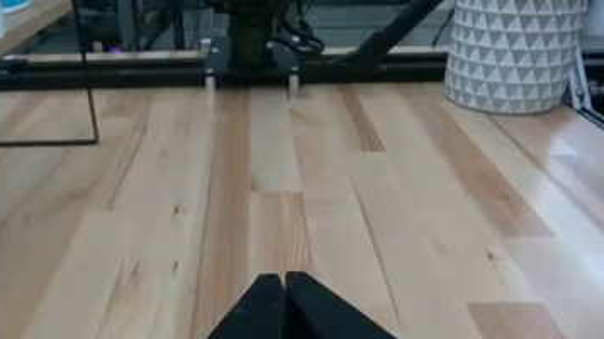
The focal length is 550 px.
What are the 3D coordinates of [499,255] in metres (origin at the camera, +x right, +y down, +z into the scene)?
(0.134, 0.060, 0.395)

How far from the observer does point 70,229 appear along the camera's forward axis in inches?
15.80

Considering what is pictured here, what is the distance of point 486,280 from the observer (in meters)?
0.368

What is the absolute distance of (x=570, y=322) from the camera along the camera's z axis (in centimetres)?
33.4

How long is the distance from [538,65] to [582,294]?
0.325 m

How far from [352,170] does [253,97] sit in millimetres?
220

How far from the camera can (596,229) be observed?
16.83 inches

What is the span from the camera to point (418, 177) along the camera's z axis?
49.8cm

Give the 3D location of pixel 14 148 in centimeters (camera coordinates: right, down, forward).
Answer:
(-29.6, -2.3, 53.4)

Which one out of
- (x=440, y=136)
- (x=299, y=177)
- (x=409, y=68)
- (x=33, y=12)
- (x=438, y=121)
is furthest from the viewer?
(x=409, y=68)

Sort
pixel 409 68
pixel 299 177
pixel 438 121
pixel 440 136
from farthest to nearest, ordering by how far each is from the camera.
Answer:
pixel 409 68 → pixel 438 121 → pixel 440 136 → pixel 299 177

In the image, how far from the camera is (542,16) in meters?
0.593

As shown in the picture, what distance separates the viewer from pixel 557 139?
1.901 feet

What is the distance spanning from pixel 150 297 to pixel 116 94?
1.379 feet

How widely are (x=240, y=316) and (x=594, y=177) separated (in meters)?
0.496

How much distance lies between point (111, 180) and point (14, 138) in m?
0.166

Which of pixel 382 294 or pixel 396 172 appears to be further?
pixel 396 172

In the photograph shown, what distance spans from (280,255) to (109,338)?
0.132m

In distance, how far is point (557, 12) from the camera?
59.4cm

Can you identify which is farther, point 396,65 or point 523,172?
point 396,65

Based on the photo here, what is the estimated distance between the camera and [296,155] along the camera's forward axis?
0.532m

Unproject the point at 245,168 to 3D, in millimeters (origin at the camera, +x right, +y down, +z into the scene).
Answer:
(-54, 0, 503)

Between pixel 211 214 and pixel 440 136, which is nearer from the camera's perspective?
pixel 211 214
